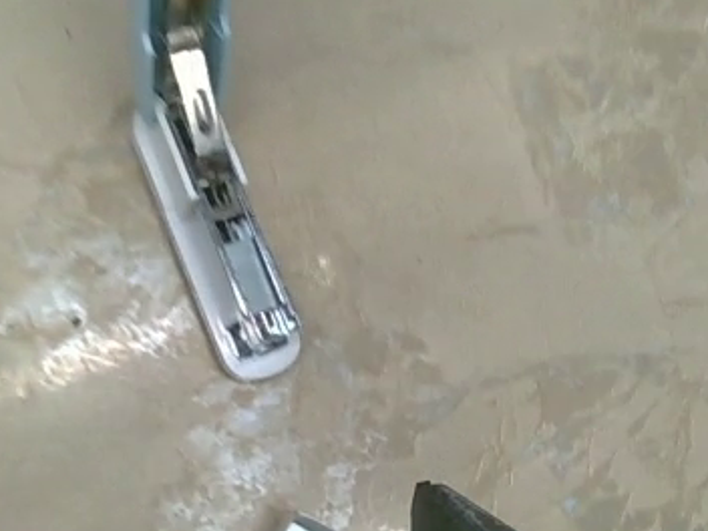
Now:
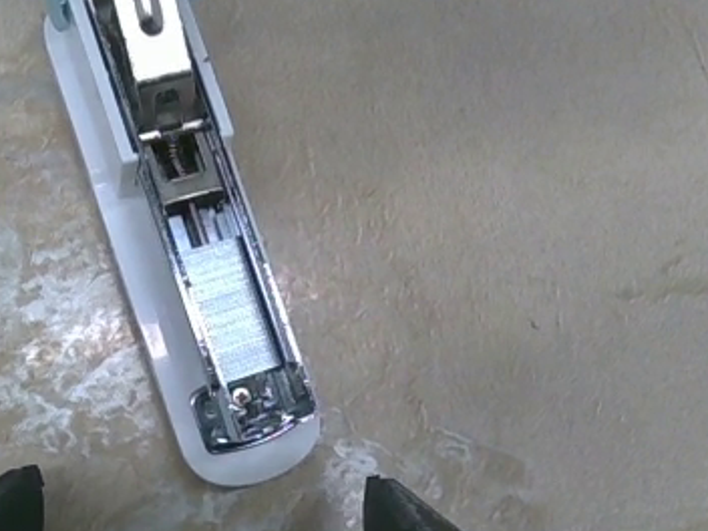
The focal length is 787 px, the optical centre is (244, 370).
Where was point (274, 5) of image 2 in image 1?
[245, 89]
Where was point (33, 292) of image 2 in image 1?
[133, 268]
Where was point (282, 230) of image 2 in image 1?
[267, 220]
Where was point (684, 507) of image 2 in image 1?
[521, 358]
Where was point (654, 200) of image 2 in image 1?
[481, 180]
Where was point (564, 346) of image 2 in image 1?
[438, 271]
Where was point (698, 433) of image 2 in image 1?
[524, 315]
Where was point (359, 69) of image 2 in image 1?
[298, 122]
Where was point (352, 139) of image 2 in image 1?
[300, 163]
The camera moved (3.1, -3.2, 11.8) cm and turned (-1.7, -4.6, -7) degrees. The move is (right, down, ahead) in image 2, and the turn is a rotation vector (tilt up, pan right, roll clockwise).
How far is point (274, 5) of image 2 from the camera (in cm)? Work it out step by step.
Same point in image 1: (245, 89)
Lens distortion: small
Corrected for the turn = (245, 89) rotated by (1.7, 4.6, 7) degrees = (345, 67)
Disparity in x = 345 - 274 = 71 px
Pixels from centre = 345 - 244 = 101 px
Depth = (focal length * move right - pixels from centre * move ahead) / disparity = (787 * 3.1 - 101 * 11.8) / 71 = (2439.7 - 1191.8) / 71 = 1247.9 / 71 = 17.6 cm
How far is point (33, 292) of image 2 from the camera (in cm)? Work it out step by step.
Same point in image 1: (133, 268)
Lens distortion: small
Corrected for the turn = (133, 268) rotated by (1.7, 4.6, 7) degrees = (211, 236)
Disparity in x = 211 - 33 = 178 px
Pixels from centre = 211 - 244 = -33 px
Depth = (focal length * move right - pixels from centre * move ahead) / disparity = (787 * 3.1 - (-33) * 11.8) / 178 = (2439.7 - (-389.4)) / 178 = 2829.1 / 178 = 15.9 cm
